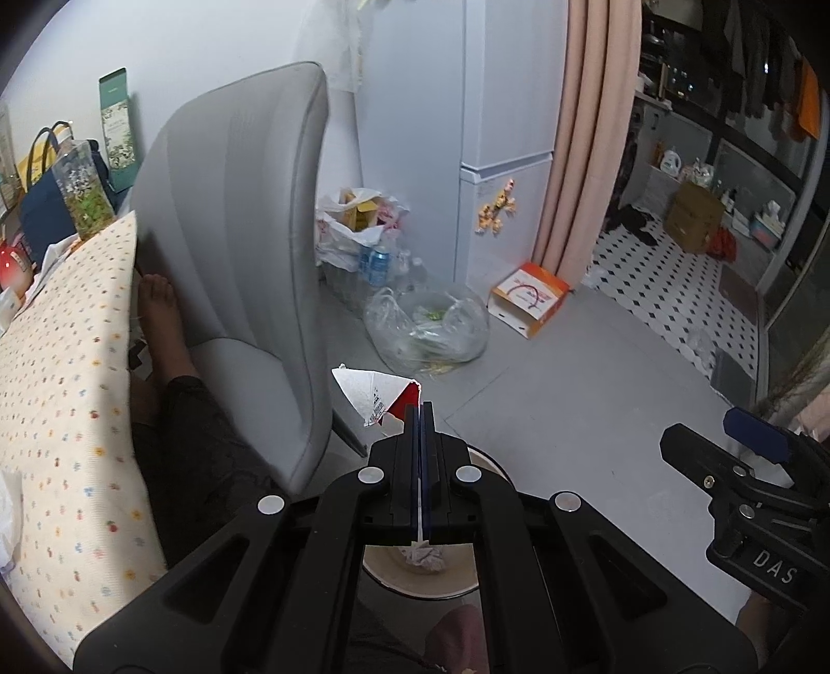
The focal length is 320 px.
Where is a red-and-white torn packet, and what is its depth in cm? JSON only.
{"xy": [376, 394], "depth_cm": 14.8}
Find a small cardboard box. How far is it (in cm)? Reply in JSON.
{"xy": [525, 300], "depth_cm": 108.3}
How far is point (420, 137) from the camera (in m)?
0.77
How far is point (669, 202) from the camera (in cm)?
176.4
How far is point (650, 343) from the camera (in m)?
1.08
